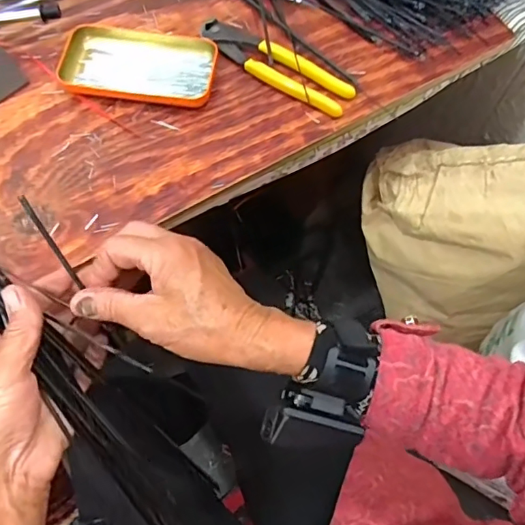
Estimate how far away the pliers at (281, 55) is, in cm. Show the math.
Edges: (203, 25), (350, 99)
True size across the line of sight ≈ 16.4 cm
Apparent size = sqrt((350 - 203)^2 + (99 - 25)^2) = 165 px
Focal length ≈ 500 px
Depth = focal length * true size / apparent size = 500 * 16.4 / 165 = 49.7 cm
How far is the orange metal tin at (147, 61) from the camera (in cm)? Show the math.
Edges: (61, 55), (214, 74)
True size across the line of sight ≈ 15.1 cm
Apparent size = sqrt((214 - 61)^2 + (74 - 55)^2) = 154 px
Depth = focal length * true size / apparent size = 500 * 15.1 / 154 = 49.0 cm
